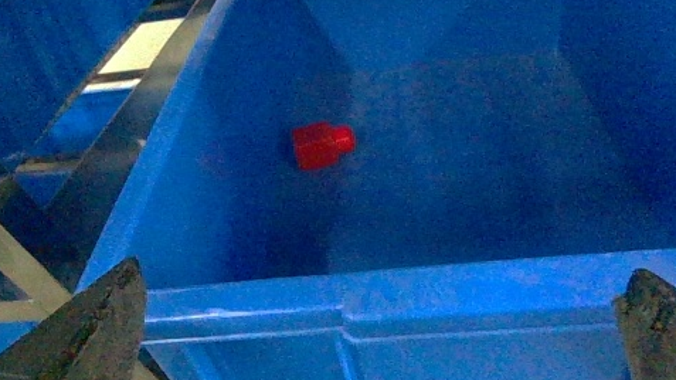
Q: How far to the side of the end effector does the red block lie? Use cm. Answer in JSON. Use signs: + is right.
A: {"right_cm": -2.2}
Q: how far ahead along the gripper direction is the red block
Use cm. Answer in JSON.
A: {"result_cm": 40.1}
